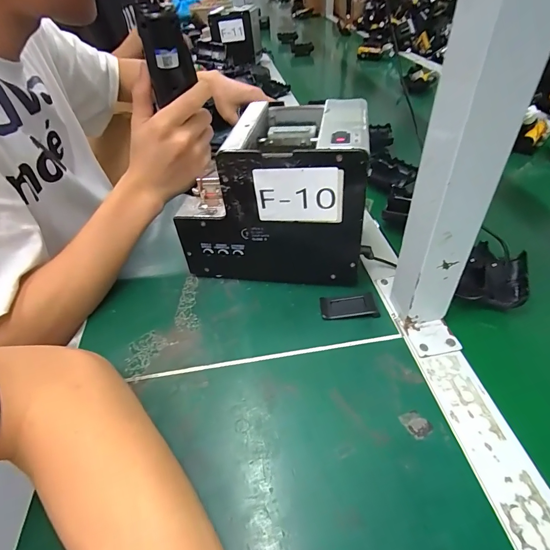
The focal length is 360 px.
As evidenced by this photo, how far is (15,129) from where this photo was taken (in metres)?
0.375

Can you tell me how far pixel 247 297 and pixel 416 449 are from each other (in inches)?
7.97

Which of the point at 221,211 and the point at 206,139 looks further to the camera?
the point at 206,139

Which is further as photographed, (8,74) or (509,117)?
(8,74)

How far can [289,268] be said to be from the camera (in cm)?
36.4

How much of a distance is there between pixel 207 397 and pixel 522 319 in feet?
1.922

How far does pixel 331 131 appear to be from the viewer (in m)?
0.297

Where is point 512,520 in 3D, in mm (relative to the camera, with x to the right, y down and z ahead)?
(146, 150, 218)

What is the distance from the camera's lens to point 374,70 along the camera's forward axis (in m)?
1.097

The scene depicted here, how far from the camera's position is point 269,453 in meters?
0.255

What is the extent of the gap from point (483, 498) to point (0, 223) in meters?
0.439

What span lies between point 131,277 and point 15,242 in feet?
0.376

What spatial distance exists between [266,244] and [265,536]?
230mm

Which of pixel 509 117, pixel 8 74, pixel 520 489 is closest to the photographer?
pixel 509 117

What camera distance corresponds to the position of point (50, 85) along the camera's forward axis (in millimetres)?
511

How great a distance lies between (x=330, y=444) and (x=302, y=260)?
168 millimetres

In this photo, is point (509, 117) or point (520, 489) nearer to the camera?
point (509, 117)

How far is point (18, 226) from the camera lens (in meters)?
0.341

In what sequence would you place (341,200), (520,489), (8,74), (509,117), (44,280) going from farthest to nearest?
(8,74)
(44,280)
(341,200)
(520,489)
(509,117)

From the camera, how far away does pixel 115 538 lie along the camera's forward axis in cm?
17.9

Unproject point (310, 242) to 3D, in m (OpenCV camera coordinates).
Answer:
(0.034, -0.031, 0.337)

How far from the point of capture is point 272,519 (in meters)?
0.226

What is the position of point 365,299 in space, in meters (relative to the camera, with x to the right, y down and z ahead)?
(0.089, 0.024, 0.350)
